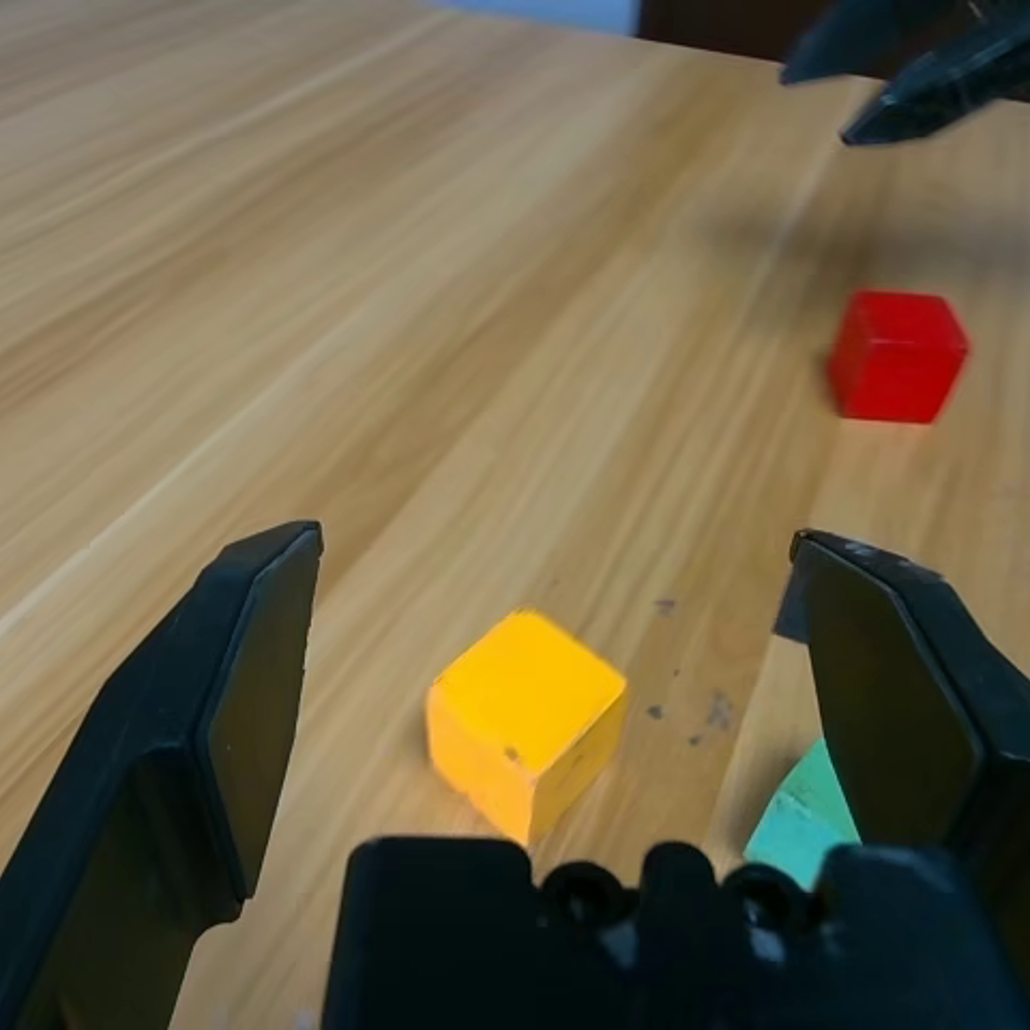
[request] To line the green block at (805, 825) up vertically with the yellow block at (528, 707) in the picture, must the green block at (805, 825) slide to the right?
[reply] no
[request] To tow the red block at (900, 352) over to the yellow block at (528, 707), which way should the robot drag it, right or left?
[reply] left
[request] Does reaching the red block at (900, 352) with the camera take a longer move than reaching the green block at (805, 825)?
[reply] yes
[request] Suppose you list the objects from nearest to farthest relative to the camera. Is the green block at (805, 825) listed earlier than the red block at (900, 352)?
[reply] yes
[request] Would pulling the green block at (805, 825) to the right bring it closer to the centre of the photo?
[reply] no
